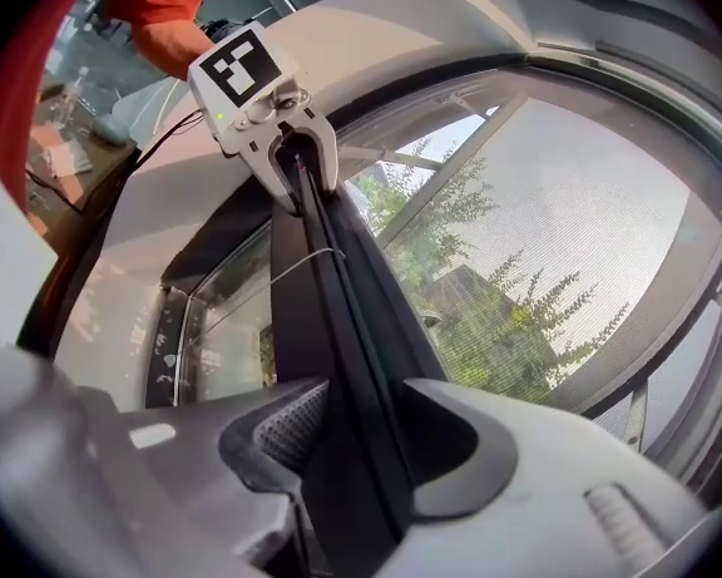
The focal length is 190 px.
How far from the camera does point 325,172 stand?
6.91 inches

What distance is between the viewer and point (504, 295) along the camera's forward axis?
357 mm

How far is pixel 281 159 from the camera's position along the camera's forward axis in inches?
14.29

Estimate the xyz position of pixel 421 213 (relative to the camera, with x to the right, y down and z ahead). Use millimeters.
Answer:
(191, -237, 557)

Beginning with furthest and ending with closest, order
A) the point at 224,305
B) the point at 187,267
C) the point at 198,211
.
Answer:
the point at 224,305 → the point at 187,267 → the point at 198,211

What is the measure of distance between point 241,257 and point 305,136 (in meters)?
0.49

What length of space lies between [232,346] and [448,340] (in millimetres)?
683

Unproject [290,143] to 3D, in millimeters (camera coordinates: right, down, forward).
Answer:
(-79, -161, 173)

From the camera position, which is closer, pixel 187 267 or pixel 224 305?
pixel 187 267

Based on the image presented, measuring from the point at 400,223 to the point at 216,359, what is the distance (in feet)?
2.62

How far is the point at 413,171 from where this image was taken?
482 mm

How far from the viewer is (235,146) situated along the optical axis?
0.14 metres

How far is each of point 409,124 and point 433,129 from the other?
0.08 meters

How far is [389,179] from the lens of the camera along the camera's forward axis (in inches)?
19.32

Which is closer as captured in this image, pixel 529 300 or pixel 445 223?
pixel 529 300

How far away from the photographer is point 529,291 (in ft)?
1.04

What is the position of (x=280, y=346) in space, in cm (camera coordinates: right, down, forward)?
(-6.3, 4.5, 13.9)

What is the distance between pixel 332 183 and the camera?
165mm

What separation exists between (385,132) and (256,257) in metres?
0.51

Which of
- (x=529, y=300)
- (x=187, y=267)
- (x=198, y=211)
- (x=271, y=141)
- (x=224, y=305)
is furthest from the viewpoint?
(x=224, y=305)

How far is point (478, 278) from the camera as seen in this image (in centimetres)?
40.6

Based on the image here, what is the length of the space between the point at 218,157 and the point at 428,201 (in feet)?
1.89

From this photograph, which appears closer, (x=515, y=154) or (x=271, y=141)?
(x=271, y=141)
